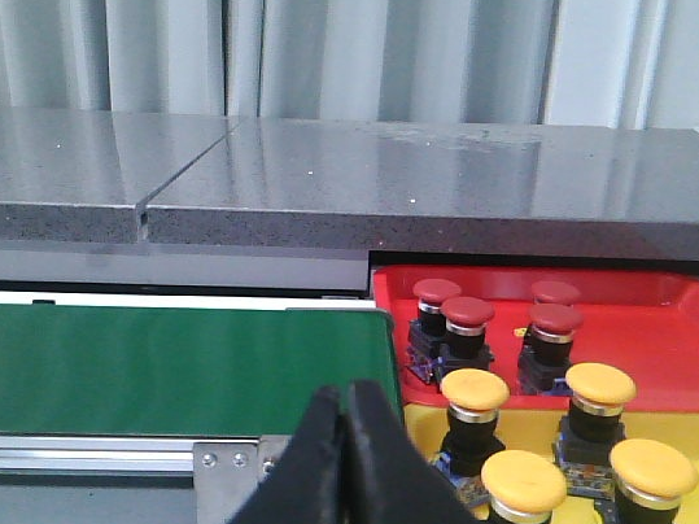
1. What depth would a depth sensor at the camera report for the red tray at pixel [682, 353] in centimeters?
56.2 centimetres
2. How much farther off is pixel [153, 66] than pixel [160, 345] in centimeters?
80.0 centimetres
3. How far is pixel [27, 282] beyond pixel [96, 496] as seen from the camera in centimeters?
27.2 centimetres
4. Pixel [691, 79] and pixel [23, 398]: which is further from the camera?
pixel [691, 79]
